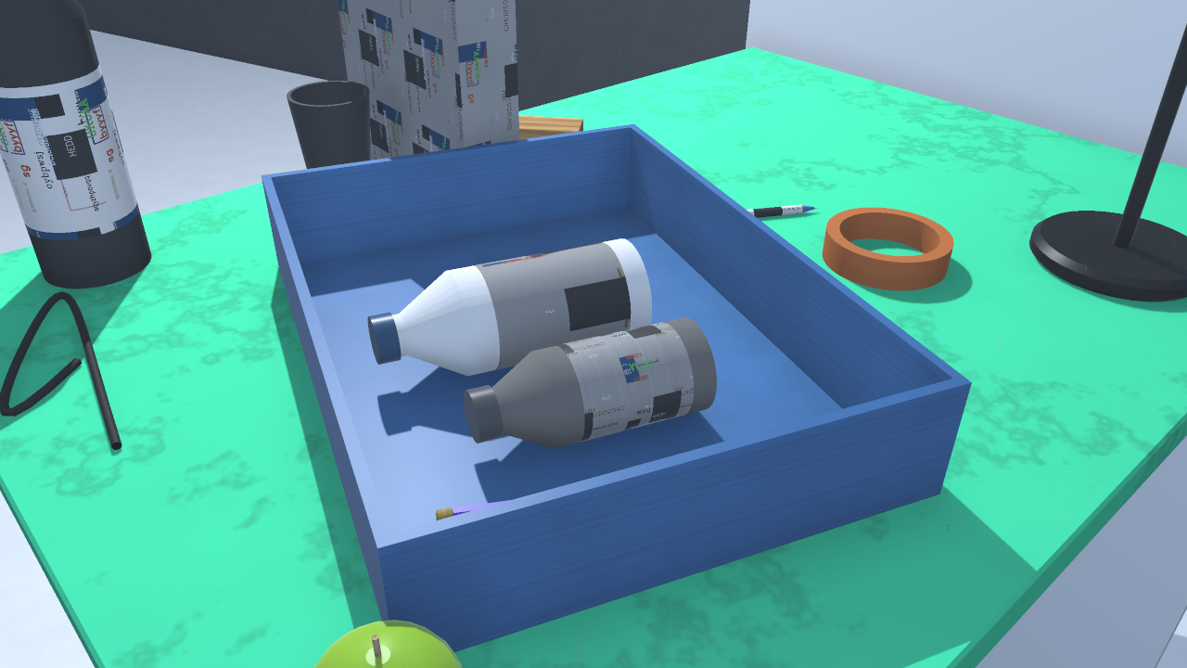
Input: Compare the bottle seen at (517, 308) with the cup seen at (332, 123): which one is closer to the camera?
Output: The bottle.
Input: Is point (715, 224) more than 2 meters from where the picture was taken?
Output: No.
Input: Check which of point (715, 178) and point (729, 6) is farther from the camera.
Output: Point (729, 6).
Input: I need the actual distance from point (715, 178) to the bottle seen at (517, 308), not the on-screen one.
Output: 0.374 meters.
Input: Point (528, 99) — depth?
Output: 3.376 meters.
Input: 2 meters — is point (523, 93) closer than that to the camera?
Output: No.
